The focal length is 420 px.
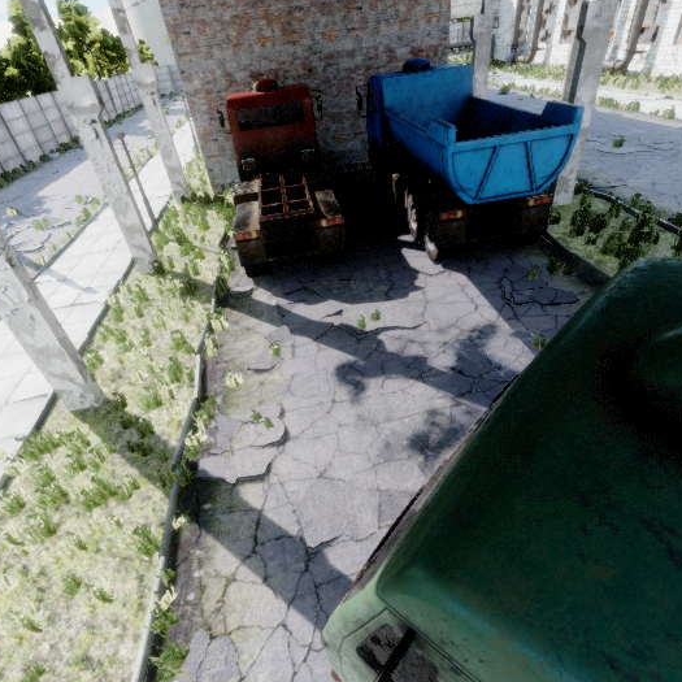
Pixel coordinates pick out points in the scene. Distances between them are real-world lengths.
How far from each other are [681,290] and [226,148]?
746 inches

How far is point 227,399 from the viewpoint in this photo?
7.60 meters

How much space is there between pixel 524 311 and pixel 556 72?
35204mm

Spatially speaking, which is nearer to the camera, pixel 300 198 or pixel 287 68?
pixel 300 198

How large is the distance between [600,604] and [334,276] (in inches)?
407

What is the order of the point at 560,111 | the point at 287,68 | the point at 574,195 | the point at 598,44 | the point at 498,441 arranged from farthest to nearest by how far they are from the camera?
the point at 287,68 > the point at 574,195 > the point at 598,44 > the point at 560,111 > the point at 498,441

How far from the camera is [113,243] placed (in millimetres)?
15127

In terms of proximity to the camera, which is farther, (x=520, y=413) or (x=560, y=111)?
(x=560, y=111)

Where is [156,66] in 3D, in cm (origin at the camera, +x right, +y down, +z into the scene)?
(-2901, -4260, 6822)

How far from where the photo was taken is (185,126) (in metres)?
37.7

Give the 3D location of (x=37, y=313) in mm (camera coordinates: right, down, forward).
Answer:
(-4882, -407, 6651)

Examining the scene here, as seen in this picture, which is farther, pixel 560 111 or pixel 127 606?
pixel 560 111

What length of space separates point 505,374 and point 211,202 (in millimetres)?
14740

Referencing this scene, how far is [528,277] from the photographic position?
32.8 feet

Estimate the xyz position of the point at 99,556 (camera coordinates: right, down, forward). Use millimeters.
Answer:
(-3216, 2886, 5284)

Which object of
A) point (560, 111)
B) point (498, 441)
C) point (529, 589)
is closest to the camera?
point (529, 589)

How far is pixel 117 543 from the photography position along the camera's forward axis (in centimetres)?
542

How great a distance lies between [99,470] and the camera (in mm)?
6499

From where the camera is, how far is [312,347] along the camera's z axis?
867cm

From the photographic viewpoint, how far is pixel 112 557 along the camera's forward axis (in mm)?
5251

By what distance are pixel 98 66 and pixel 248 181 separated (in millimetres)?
54679

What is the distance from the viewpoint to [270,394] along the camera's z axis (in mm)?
7599

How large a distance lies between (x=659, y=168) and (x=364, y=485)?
16.6 metres
